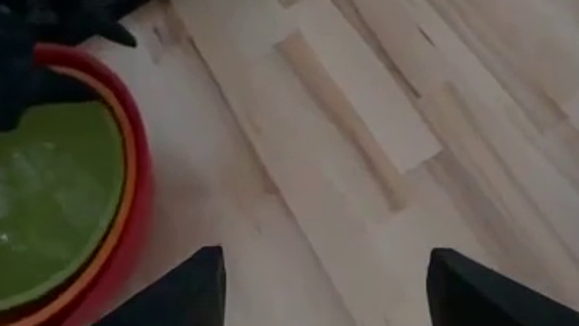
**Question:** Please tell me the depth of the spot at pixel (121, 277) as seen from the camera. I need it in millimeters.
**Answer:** Looks like 368 mm.

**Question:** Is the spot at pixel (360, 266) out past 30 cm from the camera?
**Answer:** Yes.

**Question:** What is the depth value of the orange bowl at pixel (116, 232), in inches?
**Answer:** The camera is 13.9 in from the orange bowl at pixel (116, 232).

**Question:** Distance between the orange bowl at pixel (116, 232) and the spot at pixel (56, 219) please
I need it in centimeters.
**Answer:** Best guess: 10.6 cm.

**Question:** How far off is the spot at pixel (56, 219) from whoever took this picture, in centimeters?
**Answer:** Around 42.9 cm.

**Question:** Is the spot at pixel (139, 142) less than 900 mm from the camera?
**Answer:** Yes.

